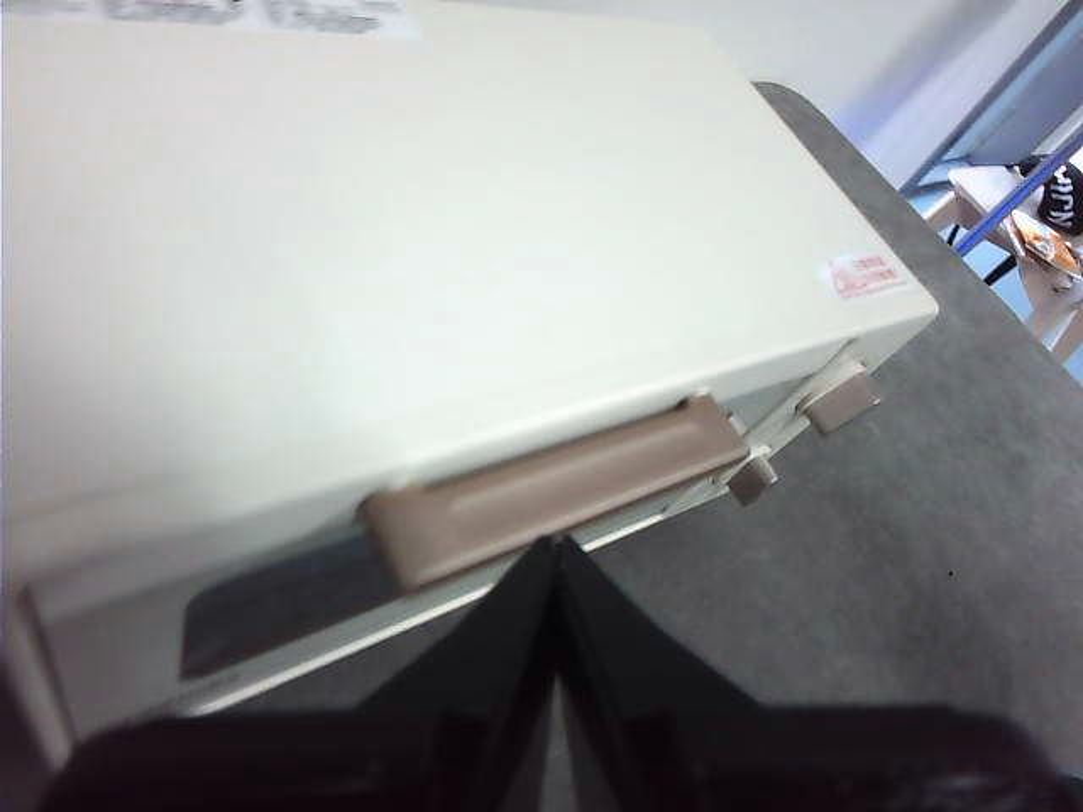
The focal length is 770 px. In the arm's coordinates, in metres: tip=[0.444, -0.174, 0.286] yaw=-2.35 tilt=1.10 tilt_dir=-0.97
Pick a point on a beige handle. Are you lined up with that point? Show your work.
Beige handle: at (552, 481)
Going straight down, the gripper lands at: (455, 722)
Offset right in the image: about 0.025 m
Offset up in the image: about 0.076 m
Image right, in the arm's axes = (cos(yaw), sin(yaw)) = (cos(-2.35), sin(-2.35)) = (-0.703, -0.711)
Image up, in the arm's axes = (-sin(yaw), cos(yaw)) = (0.711, -0.703)
Move = offset right * image right + offset up * image up = 0.025 * (-0.703, -0.711) + 0.076 * (0.711, -0.703) = (0.036, -0.071) m
Goal = tip + move = (0.444, -0.174) + (0.036, -0.071) = (0.480, -0.245) m
Length of the move = sqrt(0.036^2 + (-0.071)^2) = 0.080 m
Lined up (within 0.02 m)? 0.080 >= 0.02, so no
